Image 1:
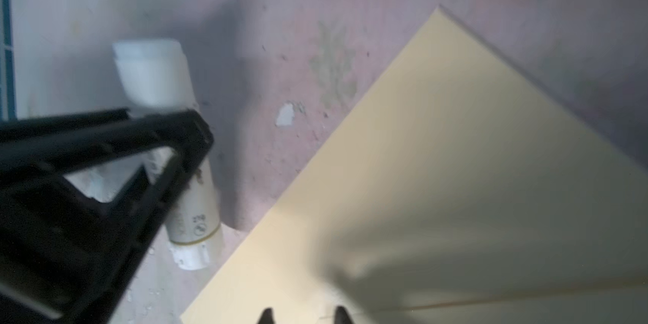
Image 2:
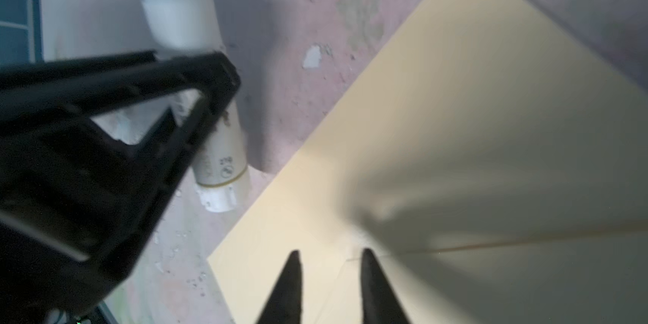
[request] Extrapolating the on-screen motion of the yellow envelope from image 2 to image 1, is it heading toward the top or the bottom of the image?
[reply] The bottom.
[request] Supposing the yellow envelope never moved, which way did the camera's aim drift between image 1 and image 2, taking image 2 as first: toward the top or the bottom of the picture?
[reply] The top.
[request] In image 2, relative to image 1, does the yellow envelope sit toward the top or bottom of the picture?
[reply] Top.
